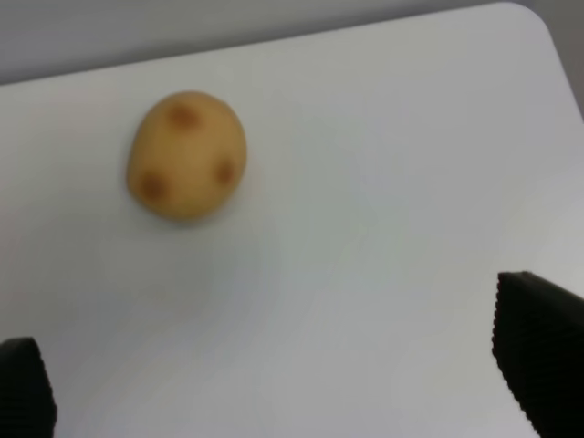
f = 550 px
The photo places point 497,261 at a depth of 339 millimetres.
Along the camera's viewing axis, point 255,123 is 372 millimetres out.
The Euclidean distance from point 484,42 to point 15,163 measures 329 millimetres.
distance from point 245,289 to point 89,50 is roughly 185 millimetres
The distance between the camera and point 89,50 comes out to 358 millimetres.
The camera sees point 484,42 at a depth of 391 millimetres.
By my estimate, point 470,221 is 348 millimetres from the camera.
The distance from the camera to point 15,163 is 360 millimetres.
